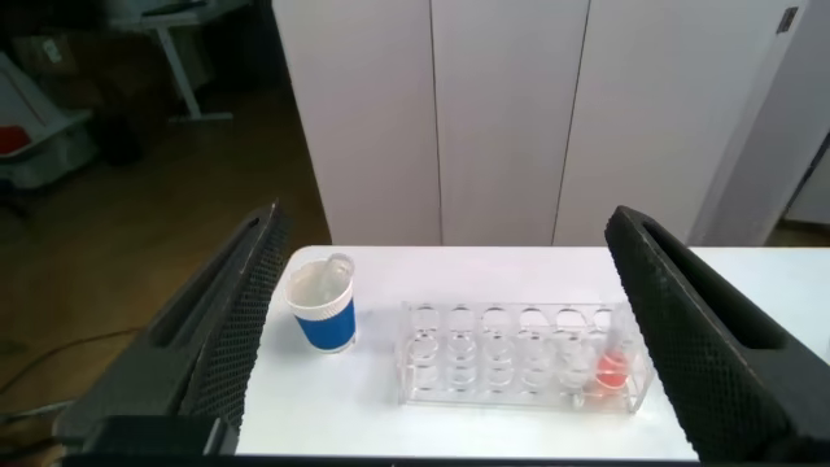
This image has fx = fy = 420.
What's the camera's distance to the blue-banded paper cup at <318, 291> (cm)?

46.4 cm

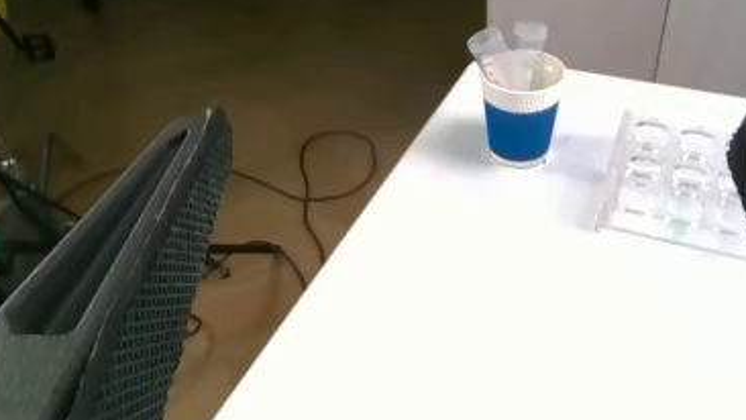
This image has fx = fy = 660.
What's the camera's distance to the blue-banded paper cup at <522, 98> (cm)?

57.5 cm

